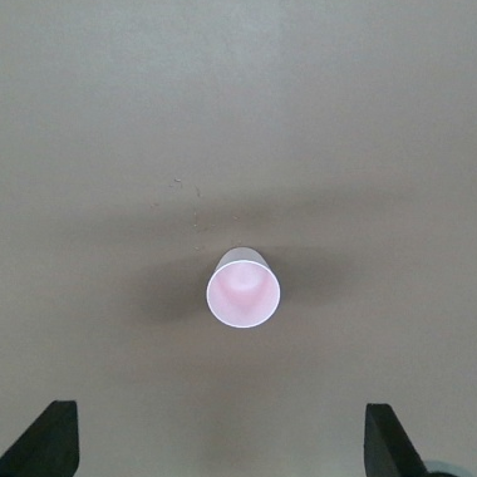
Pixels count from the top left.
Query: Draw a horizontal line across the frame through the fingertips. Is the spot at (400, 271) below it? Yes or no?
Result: No.
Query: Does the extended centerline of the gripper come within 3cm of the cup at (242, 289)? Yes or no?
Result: no
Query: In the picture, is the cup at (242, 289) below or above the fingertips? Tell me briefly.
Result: In the picture, the cup at (242, 289) is above the fingertips.
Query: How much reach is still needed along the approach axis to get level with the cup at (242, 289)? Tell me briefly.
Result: Looking down the gripper's axis, the fingertips are behind the cup at (242, 289) by 40.7cm.
